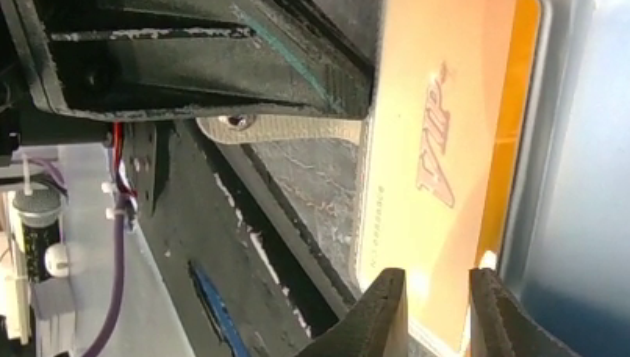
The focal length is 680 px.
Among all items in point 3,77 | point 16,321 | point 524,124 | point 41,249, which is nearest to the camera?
point 524,124

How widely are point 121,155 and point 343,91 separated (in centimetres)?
30.1

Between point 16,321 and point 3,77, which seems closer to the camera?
point 3,77

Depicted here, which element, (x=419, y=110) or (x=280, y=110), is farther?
(x=280, y=110)

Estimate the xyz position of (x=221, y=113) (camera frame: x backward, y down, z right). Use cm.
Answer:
(-19.2, -1.7, -2.4)

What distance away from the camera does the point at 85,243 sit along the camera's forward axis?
2.386 feet

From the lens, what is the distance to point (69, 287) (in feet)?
2.82

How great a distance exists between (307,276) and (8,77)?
12.5 centimetres

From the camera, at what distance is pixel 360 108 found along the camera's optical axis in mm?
186

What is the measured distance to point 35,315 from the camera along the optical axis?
837mm

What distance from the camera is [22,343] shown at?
1.54m

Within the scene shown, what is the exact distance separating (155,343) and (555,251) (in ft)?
1.29

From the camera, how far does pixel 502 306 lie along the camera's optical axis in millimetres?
111

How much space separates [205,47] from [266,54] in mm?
17

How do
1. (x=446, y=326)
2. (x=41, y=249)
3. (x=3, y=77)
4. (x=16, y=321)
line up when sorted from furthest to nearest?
(x=16, y=321) → (x=41, y=249) → (x=3, y=77) → (x=446, y=326)

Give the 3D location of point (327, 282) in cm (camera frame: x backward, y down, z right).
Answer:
(-25.0, 3.8, 0.6)

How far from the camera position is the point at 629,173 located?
0.11m

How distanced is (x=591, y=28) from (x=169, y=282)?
0.34 metres

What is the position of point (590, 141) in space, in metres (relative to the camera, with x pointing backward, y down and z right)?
(-0.119, -0.007, 0.051)

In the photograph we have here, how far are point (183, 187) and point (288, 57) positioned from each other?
215mm

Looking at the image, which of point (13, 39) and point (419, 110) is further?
point (13, 39)

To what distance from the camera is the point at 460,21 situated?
5.98 inches

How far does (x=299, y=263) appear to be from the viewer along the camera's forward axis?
273 millimetres
